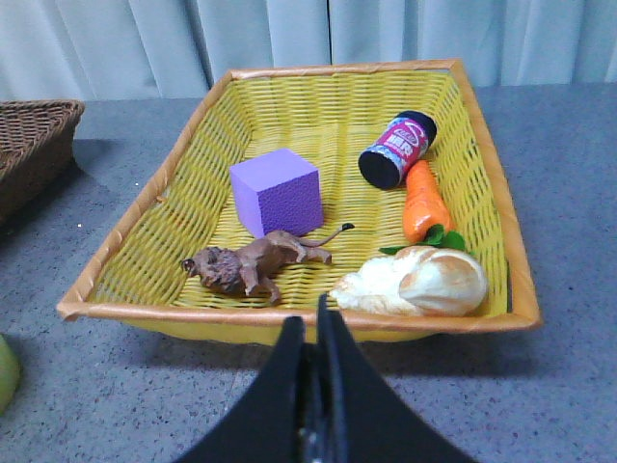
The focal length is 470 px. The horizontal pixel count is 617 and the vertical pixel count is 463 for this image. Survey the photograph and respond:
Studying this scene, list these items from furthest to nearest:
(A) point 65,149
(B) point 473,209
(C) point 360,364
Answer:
(A) point 65,149
(B) point 473,209
(C) point 360,364

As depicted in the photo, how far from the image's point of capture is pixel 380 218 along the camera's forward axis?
44.3 centimetres

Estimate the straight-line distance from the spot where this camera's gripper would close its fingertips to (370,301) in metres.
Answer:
0.19

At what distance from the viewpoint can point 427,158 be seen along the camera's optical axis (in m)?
0.51

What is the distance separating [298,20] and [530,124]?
0.34 m

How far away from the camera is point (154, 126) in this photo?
681mm

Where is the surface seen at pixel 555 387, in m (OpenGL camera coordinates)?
(0.155, -0.103, -0.296)

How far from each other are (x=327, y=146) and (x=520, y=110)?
26.1 centimetres

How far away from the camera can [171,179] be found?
440 millimetres

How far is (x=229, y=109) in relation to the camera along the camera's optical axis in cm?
56.1

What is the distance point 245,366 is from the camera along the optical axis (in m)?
0.33

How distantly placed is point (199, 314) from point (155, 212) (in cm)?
15.3

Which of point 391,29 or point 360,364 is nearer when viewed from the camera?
point 360,364

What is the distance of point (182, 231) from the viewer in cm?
42.1

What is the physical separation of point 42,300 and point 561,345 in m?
0.40

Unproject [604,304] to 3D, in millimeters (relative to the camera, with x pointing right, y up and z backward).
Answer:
(216, -60, -345)

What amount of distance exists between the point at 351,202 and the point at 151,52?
43.6 centimetres

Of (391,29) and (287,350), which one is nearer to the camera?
(287,350)

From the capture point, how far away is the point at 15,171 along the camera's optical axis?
1.580ft

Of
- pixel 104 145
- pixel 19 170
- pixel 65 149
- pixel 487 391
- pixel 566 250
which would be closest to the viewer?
pixel 487 391

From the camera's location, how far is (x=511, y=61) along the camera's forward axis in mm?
666

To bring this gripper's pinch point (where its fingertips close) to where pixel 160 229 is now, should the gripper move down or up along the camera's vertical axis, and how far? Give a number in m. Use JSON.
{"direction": "up", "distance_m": 0.025}

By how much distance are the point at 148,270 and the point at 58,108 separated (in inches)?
13.47

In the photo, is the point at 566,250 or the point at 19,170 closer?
the point at 566,250

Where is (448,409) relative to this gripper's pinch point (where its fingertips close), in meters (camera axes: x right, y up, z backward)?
(0.084, -0.083, -0.175)

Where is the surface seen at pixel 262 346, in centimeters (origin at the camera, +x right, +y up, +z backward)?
(-3.1, -9.1, -34.3)

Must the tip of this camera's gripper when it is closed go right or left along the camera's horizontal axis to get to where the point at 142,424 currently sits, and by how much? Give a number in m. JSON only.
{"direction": "left", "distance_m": 0.106}
